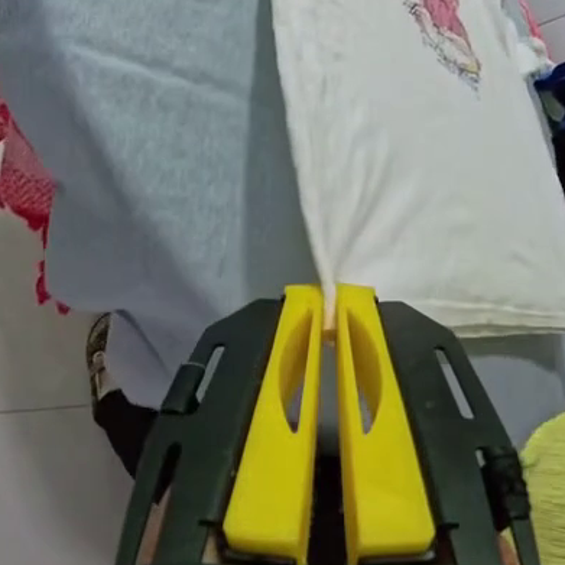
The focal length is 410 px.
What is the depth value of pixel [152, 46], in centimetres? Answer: 25.5 centimetres.
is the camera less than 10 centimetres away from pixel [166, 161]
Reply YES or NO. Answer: NO.
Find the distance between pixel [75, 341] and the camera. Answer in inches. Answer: 41.5 inches.
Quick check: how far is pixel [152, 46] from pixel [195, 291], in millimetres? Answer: 175 millimetres.
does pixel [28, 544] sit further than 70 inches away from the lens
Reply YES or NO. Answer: NO.
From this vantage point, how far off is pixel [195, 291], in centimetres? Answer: 25.7 centimetres.
